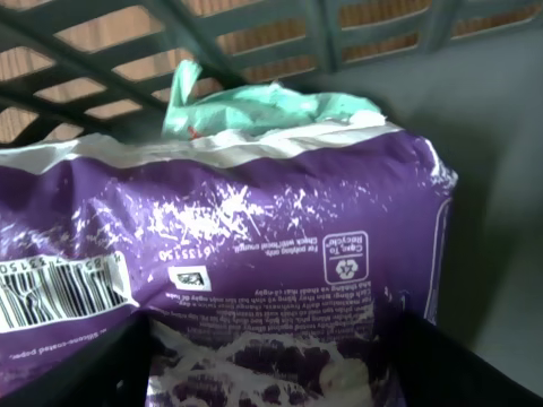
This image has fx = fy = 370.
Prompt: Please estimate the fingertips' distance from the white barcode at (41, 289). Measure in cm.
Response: 5.5 centimetres

